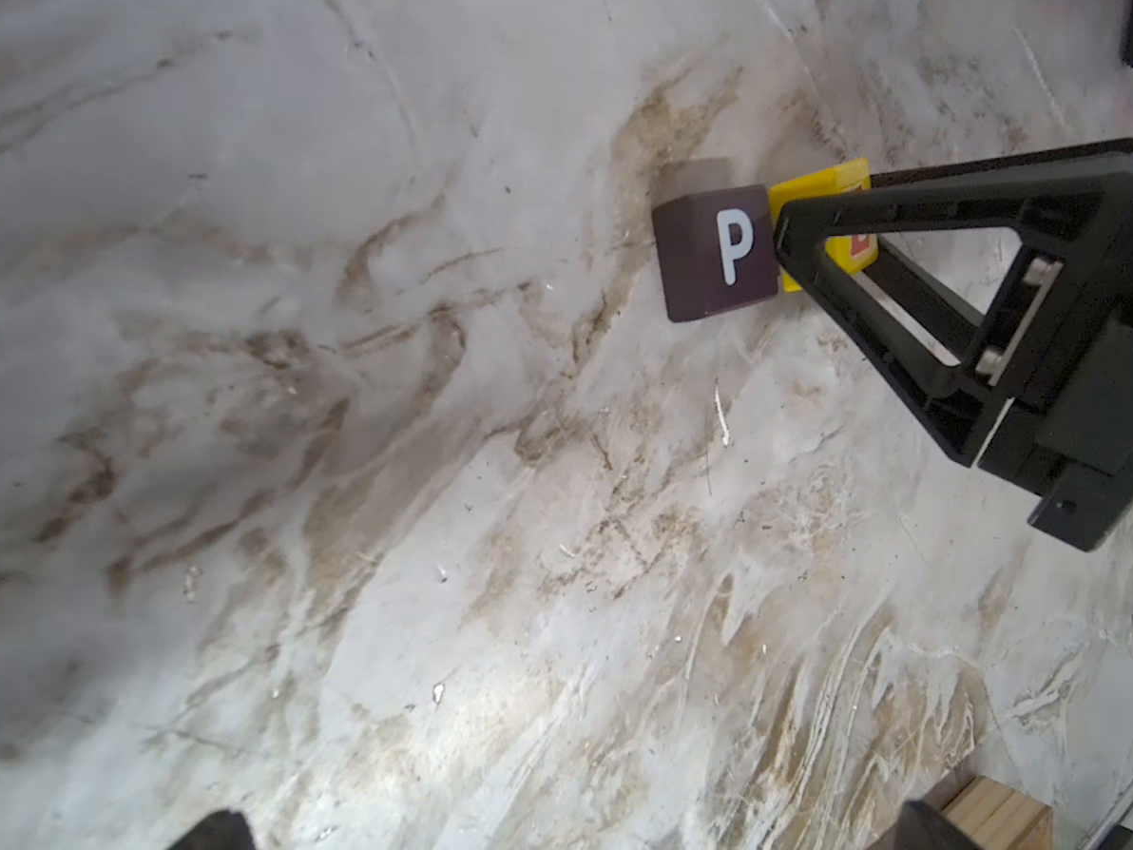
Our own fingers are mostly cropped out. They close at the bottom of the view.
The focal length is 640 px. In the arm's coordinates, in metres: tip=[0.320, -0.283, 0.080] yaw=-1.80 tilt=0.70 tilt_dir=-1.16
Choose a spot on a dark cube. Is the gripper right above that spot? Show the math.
Dark cube: at (712, 230)
Going straight down, the gripper lands at: (416, 691)
Error right in the picture ~ 0.074 m
Error up in the picture ~ 0.104 m
Picture right, in the arm's axes = (cos(yaw), sin(yaw)) = (cos(-1.80), sin(-1.80)) = (-0.227, -0.974)
Picture up, in the arm's axes = (-sin(yaw), cos(yaw)) = (0.974, -0.227)
Move = error right * picture right + error up * picture up = 0.074 * (-0.227, -0.974) + 0.104 * (0.974, -0.227) = (0.084, -0.096) m
Target = tip + move = (0.320, -0.283) + (0.084, -0.096) = (0.404, -0.379) m
Distance to move = sqrt(0.084**2 + (-0.096)**2) = 0.128 m
Lined up (within 0.02 m)? 0.128 >= 0.02, so no
